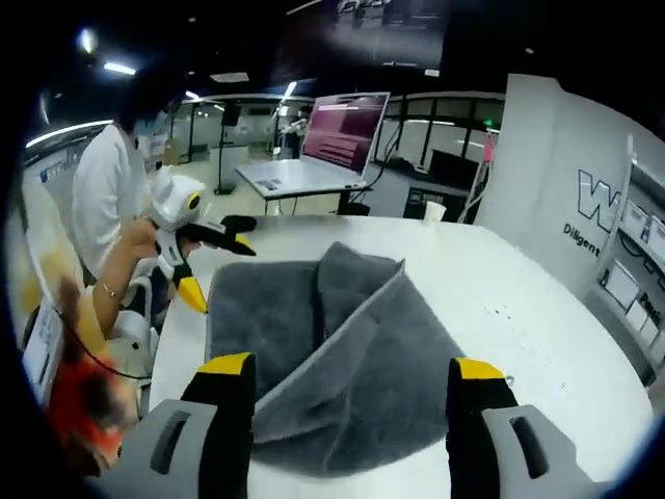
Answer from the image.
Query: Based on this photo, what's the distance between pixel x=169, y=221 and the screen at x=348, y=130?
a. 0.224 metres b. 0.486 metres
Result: b.
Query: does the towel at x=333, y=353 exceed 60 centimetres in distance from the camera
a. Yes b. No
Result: b.
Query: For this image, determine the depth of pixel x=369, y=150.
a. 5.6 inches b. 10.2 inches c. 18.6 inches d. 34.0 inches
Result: c.
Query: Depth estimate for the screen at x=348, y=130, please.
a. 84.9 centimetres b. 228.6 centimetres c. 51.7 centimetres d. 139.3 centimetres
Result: c.
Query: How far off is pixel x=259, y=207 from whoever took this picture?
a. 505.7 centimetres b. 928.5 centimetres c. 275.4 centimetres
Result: c.
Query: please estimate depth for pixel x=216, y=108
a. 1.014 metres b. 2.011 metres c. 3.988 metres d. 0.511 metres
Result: c.
